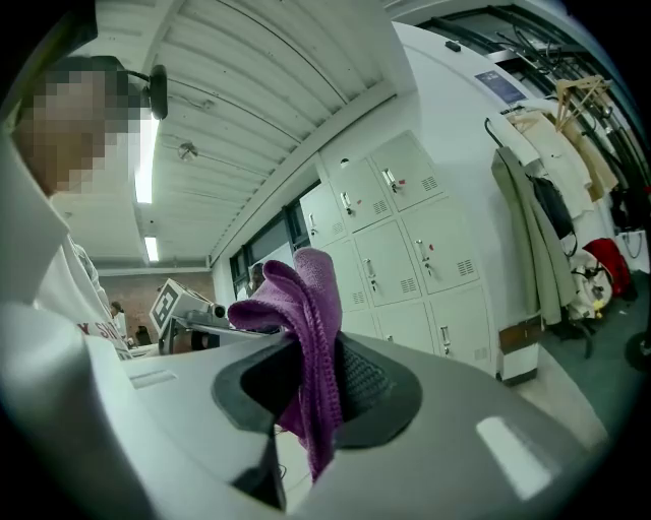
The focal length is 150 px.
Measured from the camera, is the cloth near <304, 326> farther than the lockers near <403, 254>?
no
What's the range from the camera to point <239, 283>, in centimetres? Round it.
around 357 centimetres
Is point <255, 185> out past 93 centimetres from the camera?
yes
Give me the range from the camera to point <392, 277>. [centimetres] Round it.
around 79 centimetres
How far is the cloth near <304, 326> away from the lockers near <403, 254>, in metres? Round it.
around 0.79 metres
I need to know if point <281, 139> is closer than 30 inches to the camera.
no
